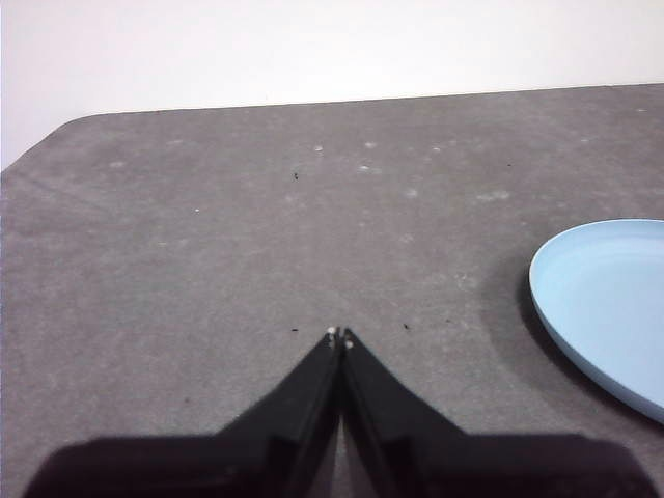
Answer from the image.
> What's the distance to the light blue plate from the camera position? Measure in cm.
roughly 33.3 centimetres
